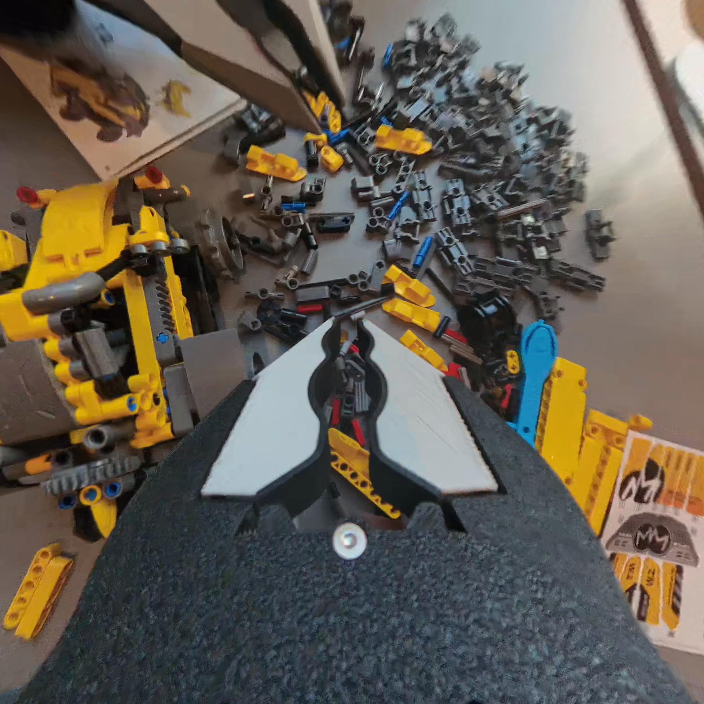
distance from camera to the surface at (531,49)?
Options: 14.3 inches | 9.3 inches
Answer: 9.3 inches
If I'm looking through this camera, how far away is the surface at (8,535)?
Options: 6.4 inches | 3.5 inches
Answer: 6.4 inches
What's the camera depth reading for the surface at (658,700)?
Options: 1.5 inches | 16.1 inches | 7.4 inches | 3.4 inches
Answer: 1.5 inches
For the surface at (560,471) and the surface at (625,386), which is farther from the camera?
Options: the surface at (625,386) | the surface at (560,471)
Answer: the surface at (625,386)
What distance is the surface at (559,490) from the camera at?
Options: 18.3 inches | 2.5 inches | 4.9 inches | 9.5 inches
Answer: 2.5 inches
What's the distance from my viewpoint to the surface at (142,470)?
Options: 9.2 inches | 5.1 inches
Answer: 5.1 inches
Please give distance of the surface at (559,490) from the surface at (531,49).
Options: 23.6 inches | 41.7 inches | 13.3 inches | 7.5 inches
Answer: 13.3 inches
